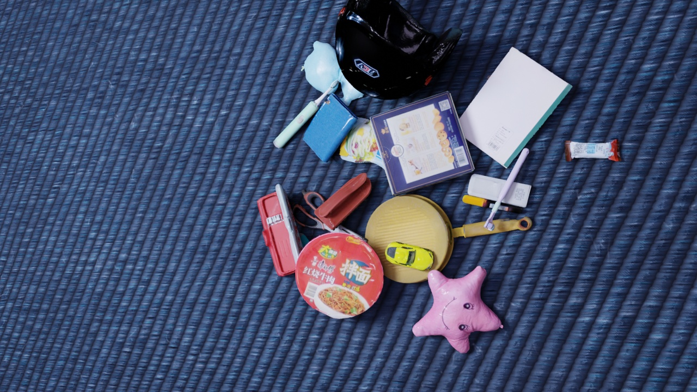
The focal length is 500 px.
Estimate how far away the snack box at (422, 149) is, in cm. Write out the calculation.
Edges: (380, 155), (462, 129)
True span ≈ 18.5 cm
Apparent span = √((462 − 380)² + (155 − 129)²) = 86 px
Depth = focal length × true span ÷ apparent span = 500 × 18.5 ÷ 86 = 107.6 cm
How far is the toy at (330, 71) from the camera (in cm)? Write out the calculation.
Edges: (313, 44), (350, 102)
True span ≈ 16.5 cm
Apparent span = √((350 − 313)² + (102 − 44)²) = 69 px
Depth = focal length × true span ÷ apparent span = 500 × 16.5 ÷ 69 = 119.6 cm
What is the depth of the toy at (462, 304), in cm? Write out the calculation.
Edges: (413, 326), (503, 325)
True span ≈ 18.8 cm
Apparent span = √((503 − 413)² + (326 − 325)²) = 90 px
Depth = focal length × true span ÷ apparent span = 500 × 18.8 ÷ 90 = 104.4 cm
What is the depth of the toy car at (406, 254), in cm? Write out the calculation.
Edges: (385, 250), (433, 262)
True span ≈ 10.6 cm
Apparent span = √((433 − 385)² + (262 − 250)²) = 49 px
Depth = focal length × true span ÷ apparent span = 500 × 10.6 ÷ 49 = 108.2 cm
